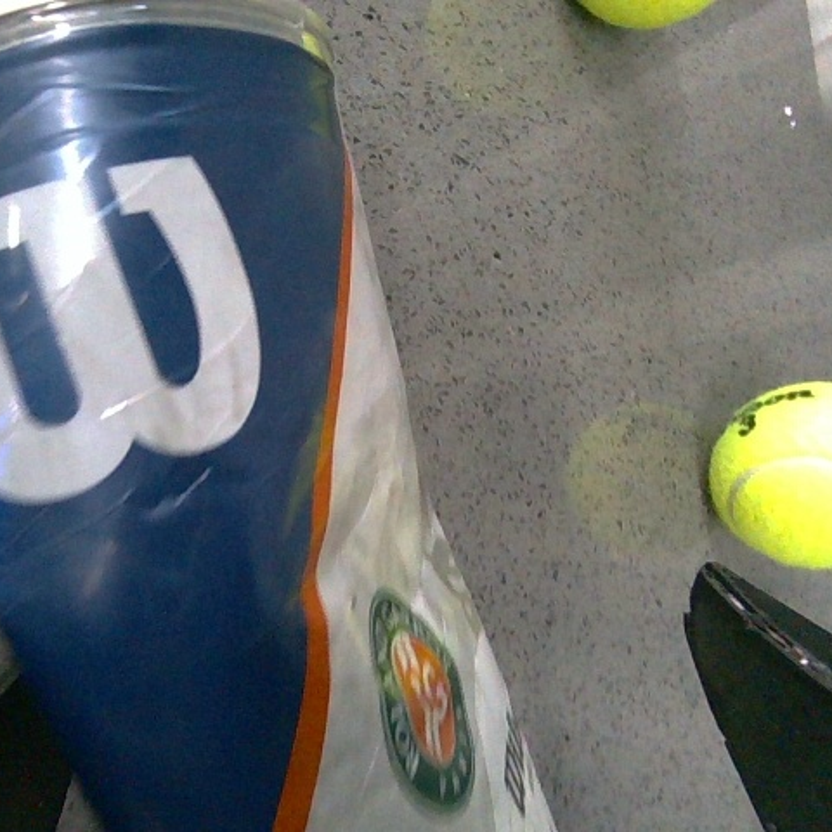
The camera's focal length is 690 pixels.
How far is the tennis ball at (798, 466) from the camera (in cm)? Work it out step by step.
Actual size: about 6.4 cm
Endpoints: (798, 385), (798, 565)
Apparent size = 565 - 385 = 180 px
Depth = focal length * actual size / apparent size = 690 * 6.4 / 180 = 24.5 cm
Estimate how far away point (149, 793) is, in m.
0.070
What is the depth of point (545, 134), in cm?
23.6
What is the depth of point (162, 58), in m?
0.072
